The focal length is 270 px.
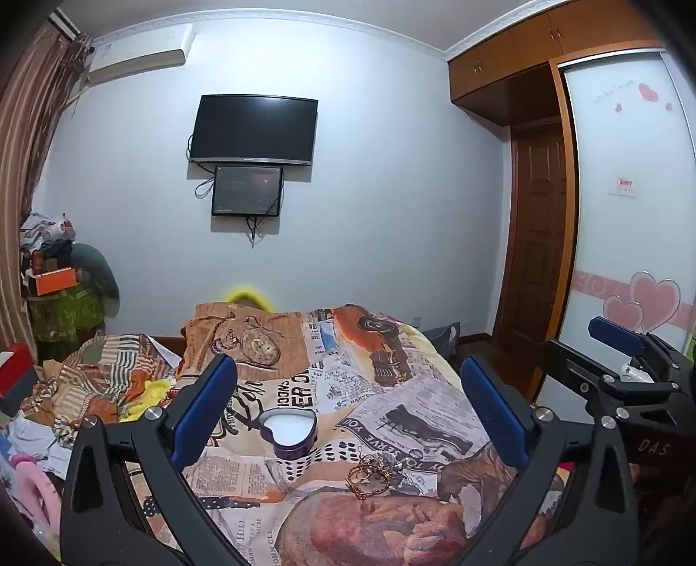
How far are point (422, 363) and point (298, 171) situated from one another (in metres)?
1.294

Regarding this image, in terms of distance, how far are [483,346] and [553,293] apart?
2.748 feet

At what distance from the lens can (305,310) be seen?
1704 millimetres

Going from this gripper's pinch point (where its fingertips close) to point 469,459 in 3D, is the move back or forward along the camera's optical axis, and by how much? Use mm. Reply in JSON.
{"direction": "forward", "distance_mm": 182}

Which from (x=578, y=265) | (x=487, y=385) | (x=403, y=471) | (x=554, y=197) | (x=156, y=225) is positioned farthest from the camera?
(x=554, y=197)

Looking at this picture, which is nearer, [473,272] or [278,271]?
[278,271]

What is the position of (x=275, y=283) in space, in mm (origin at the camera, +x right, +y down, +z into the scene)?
(-452, 19, 1610)

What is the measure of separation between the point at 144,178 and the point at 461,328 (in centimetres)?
267.0

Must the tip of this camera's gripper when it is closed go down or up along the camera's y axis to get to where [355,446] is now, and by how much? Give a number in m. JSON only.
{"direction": "down", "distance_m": 0.219}

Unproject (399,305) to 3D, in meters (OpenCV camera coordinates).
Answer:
(0.374, 0.181, 1.925)

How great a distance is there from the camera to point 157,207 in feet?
4.161

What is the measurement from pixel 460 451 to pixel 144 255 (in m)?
1.781

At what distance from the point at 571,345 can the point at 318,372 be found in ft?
4.009

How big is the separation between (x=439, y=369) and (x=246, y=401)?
0.533 metres

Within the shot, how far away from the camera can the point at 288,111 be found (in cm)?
133.4

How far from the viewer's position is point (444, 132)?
175.3 centimetres

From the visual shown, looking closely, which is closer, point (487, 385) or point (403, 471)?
point (487, 385)

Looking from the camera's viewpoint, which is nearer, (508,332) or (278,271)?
(278,271)

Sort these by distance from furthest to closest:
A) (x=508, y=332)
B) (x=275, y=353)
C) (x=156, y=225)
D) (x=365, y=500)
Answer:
(x=508, y=332) → (x=156, y=225) → (x=275, y=353) → (x=365, y=500)

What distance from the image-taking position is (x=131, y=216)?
1211 millimetres

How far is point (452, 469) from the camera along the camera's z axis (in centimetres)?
27.9

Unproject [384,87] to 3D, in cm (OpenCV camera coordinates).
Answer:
(25.4, -137.9, 153.7)

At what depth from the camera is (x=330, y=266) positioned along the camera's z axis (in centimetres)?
169.9

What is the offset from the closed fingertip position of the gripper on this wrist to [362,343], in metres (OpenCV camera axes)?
(0.046, 0.176, 0.747)

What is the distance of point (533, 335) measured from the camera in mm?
1729

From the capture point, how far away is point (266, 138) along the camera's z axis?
1.336m

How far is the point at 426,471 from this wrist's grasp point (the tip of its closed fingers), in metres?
0.287
